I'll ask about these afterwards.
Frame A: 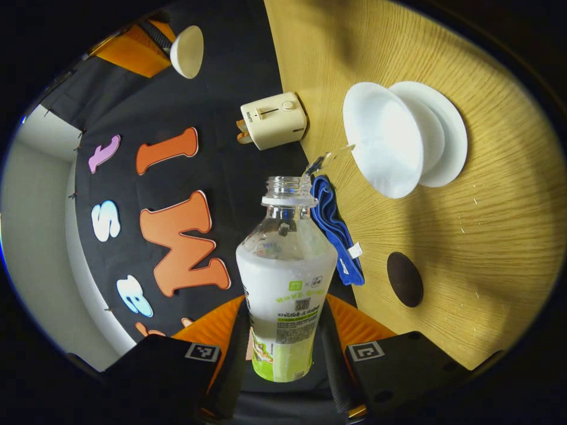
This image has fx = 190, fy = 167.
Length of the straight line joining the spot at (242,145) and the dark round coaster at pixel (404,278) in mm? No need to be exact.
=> Roughly 633 millimetres.
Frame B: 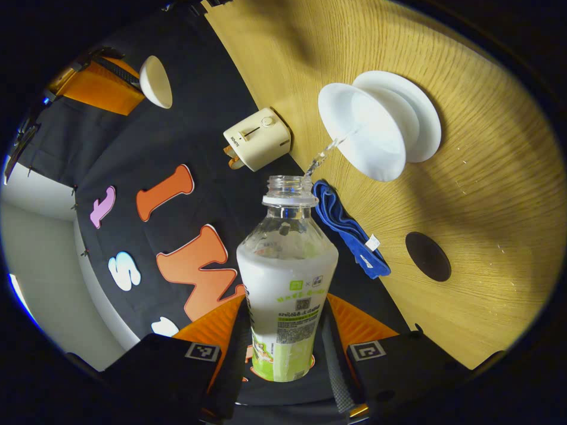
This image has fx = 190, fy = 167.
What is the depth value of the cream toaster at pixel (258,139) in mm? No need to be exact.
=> Looks like 450 millimetres.
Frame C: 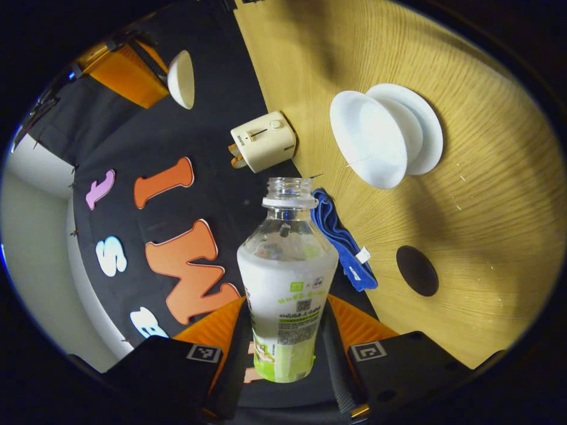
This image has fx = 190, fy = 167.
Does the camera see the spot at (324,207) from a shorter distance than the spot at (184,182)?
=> Yep.
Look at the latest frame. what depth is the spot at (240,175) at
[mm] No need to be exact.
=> Around 670 millimetres.
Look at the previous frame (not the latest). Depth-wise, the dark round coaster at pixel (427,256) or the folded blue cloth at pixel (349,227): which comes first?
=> Pretty sure it's the dark round coaster.
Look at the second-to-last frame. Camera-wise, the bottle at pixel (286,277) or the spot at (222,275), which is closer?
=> The bottle at pixel (286,277) is closest.
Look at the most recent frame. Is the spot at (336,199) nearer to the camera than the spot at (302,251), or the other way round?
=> That's the spot at (302,251).
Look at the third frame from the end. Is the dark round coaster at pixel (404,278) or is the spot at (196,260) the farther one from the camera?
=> The spot at (196,260), by depth.
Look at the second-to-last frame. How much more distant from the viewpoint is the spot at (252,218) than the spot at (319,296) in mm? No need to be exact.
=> Approximately 524 millimetres.
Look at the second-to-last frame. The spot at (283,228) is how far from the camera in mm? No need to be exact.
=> Its depth is about 97 millimetres.
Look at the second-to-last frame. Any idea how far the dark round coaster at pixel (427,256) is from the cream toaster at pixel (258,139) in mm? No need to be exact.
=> That's roughly 458 millimetres.
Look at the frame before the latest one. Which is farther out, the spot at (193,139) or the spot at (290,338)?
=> Farther: the spot at (193,139)
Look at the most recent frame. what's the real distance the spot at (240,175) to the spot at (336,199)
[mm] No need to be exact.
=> Just about 391 millimetres.
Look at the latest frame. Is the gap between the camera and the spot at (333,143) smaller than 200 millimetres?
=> Nope.
